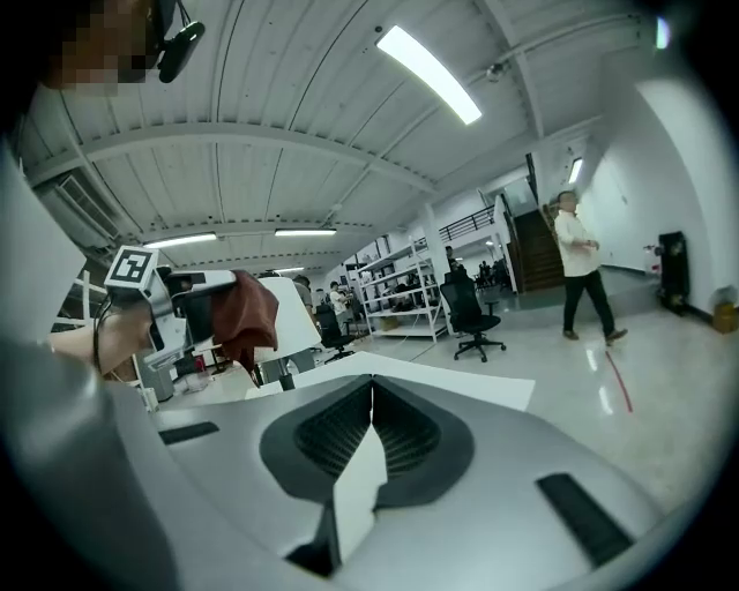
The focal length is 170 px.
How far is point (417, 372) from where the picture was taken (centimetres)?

56.5 cm

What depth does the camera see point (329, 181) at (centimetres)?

241.9 cm

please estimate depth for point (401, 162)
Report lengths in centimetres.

227.7 cm

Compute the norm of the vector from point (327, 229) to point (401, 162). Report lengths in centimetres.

181.4 cm

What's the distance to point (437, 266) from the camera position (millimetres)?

3268 mm

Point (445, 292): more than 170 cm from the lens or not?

yes

